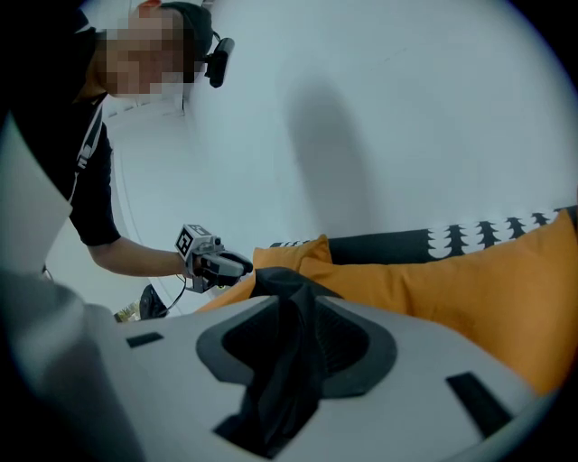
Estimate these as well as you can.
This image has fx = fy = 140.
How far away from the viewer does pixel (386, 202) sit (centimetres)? about 29.8 centimeters
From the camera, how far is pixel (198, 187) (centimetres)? about 132.0 centimeters
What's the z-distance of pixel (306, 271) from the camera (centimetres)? about 30.4 centimeters
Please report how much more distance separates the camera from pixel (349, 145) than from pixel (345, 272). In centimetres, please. about 6.4 centimeters
